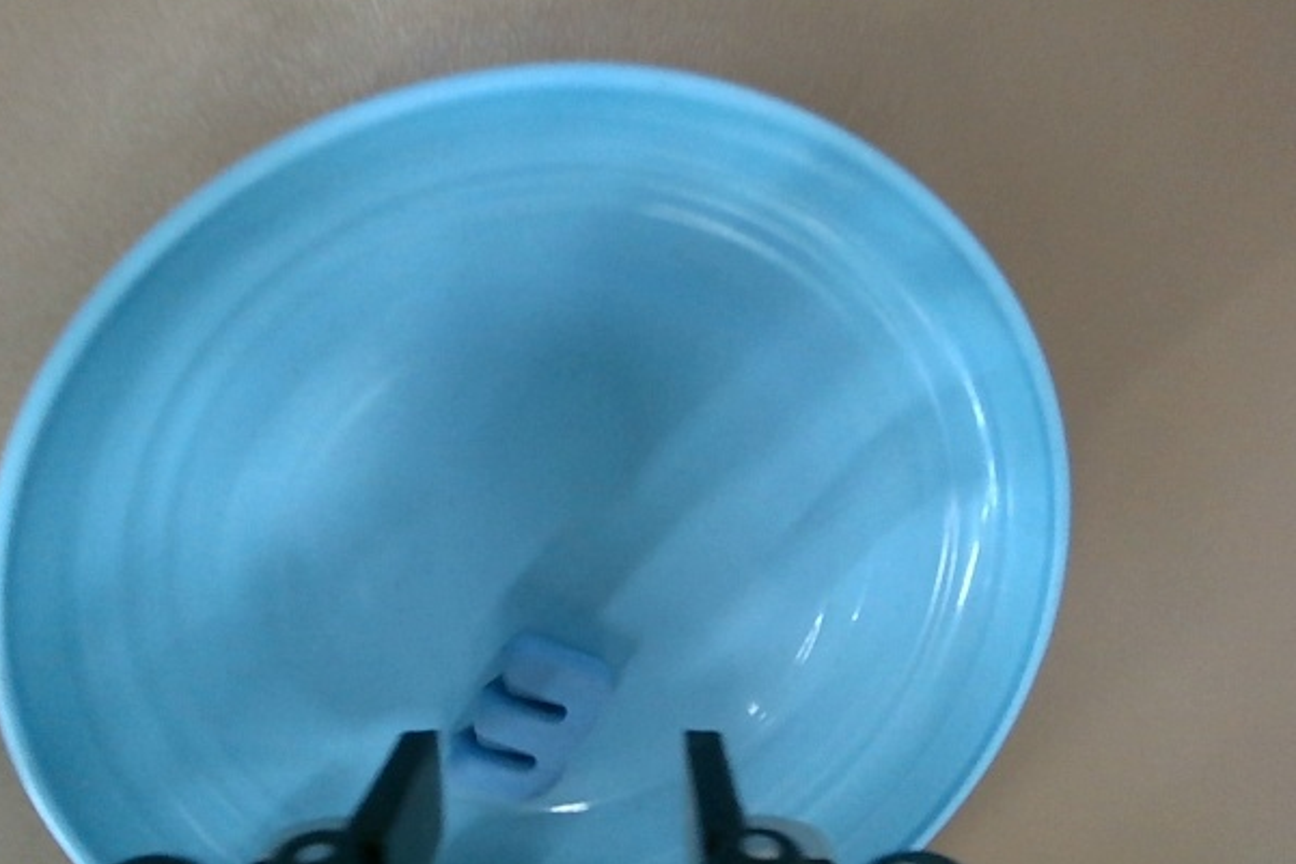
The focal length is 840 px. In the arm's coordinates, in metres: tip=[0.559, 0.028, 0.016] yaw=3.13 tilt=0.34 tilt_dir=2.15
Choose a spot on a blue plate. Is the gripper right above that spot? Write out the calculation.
Blue plate: at (609, 363)
Spot straight below the gripper: (550, 728)
Offset right in the picture: about 0.015 m
Offset up in the picture: about 0.077 m
Picture right, in the arm's axes = (cos(yaw), sin(yaw)) = (cos(3.13), sin(3.13)) = (-1.000, 0.012)
Picture up, in the arm's axes = (-sin(yaw), cos(yaw)) = (-0.012, -1.000)
Move = offset right * picture right + offset up * picture up = 0.015 * (-1.000, 0.012) + 0.077 * (-0.012, -1.000) = (-0.016, -0.077) m
New position = tip + move = (0.559, 0.028) + (-0.016, -0.077) = (0.543, -0.049) m
Length of the move = sqrt((-0.016)^2 + (-0.077)^2) = 0.079 m
Lined up (within 0.02 m)? 0.079 >= 0.02, so no
